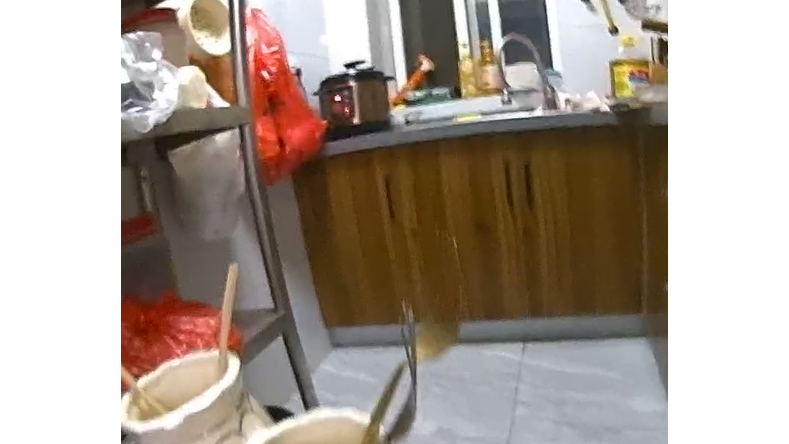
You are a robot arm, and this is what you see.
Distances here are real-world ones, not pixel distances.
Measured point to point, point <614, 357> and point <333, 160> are 3.8 ft apart.
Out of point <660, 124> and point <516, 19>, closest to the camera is point <660, 124>.
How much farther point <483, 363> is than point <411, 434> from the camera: 1.0 ft.
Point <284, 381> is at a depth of 5.0 ft.
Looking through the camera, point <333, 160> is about 5.4 ft away.
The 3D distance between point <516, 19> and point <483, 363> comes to 5.0 ft.
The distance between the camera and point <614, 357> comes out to 4.4 ft.
